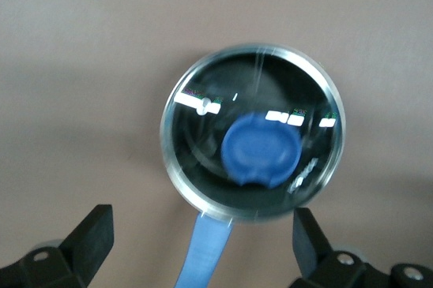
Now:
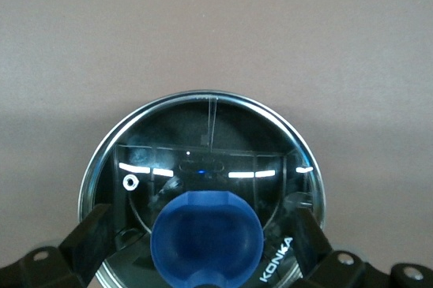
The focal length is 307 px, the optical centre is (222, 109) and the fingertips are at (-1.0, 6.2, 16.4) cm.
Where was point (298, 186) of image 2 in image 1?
[320, 134]
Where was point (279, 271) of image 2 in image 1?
[304, 183]
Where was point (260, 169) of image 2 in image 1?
[293, 114]
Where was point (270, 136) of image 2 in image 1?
[304, 90]
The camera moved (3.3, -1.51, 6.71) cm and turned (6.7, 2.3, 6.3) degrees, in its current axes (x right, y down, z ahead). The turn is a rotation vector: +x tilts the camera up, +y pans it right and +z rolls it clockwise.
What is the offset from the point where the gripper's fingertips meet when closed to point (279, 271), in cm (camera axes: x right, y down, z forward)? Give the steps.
In image 1: (304, 183)
Lens distortion: small
Without the rotation = (304, 183) rotated by (-6.7, -2.3, -6.3) degrees = (303, 212)
Disparity in y = 212 - 271 = -59 px
Pixels from centre = 212 - 109 = 103 px
Depth = (focal length · move down - pixels from centre · move ahead) / disparity = (307 · (-1.51) - 103 · 6.71) / (-59) = (-463.57 - 691.13) / (-59) = -1154.7 / (-59) = 19.6 cm
Right of the camera = (x - centre x) · depth / focal length = (279 - 222) · 19.6 / 307 = 3.6 cm
Down from the camera = (y - centre y) · depth / focal length = (271 - 109) · 19.6 / 307 = 10.3 cm
From the fingertips = (right, down, depth) - fingertips = (3.6, 10.3, 19.6) - (-1.0, 6.2, 16.4) = (4.6, 4.1, 3.2) cm
Is that point where the fingertips would close? no
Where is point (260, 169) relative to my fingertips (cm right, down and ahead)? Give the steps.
In image 1: (293, 114)
Lens distortion: small
Without the rotation = (293, 114) rotated by (-6.7, -2.3, -6.3) degrees = (283, 143)
Disparity in y = 143 - 169 = -26 px
Pixels from centre = 143 - 109 = 34 px
Depth = (focal length · move down - pixels from centre · move ahead) / disparity = (307 · (-1.51) - 34 · 6.71) / (-26) = (-463.57 - 228.14) / (-26) = -691.71 / (-26) = 26.6 cm
Right of the camera = (x - centre x) · depth / focal length = (260 - 222) · 26.6 / 307 = 3.3 cm
Down from the camera = (y - centre y) · depth / focal length = (169 - 109) · 26.6 / 307 = 5.2 cm
From the fingertips = (right, down, depth) - fingertips = (3.3, 5.2, 26.6) - (-1.0, 6.2, 16.4) = (4.3, -1.0, 10.2) cm
Is that point where the fingertips would close? no
